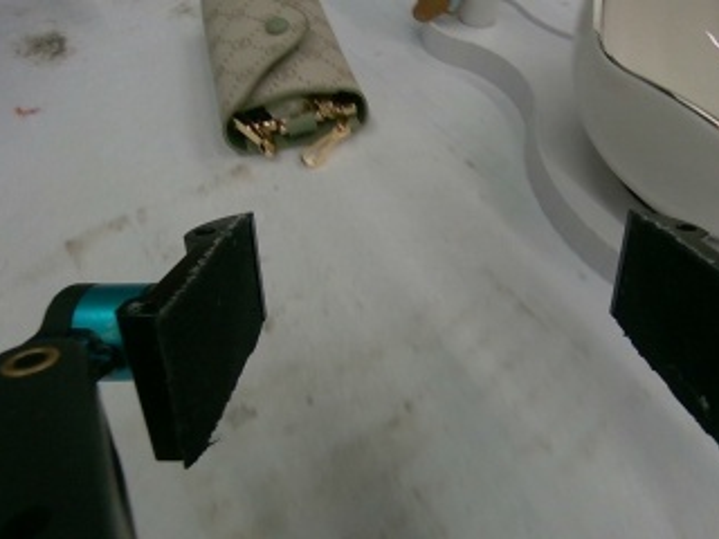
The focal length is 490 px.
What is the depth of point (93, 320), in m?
0.078
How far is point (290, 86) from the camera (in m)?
0.200
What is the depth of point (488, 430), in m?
0.147
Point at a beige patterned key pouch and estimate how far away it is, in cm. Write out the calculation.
Location: (293, 104)
Endpoints: (216, 91), (346, 66)
Size in pixels = √((346 − 216)² + (91 − 66)²) = 132 px
Actual size ≈ 5.6 cm
Depth = focal length × actual size ÷ size in pixels = 490 × 5.6 ÷ 132 = 20.8 cm
